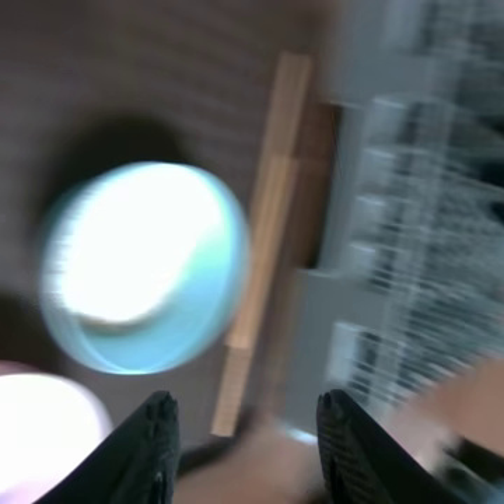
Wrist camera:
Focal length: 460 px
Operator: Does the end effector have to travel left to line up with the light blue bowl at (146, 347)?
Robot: Yes.
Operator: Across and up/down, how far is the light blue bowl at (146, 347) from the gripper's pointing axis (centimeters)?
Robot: left 6.0, down 10.4
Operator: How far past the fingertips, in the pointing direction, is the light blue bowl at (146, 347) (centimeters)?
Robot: 15.5
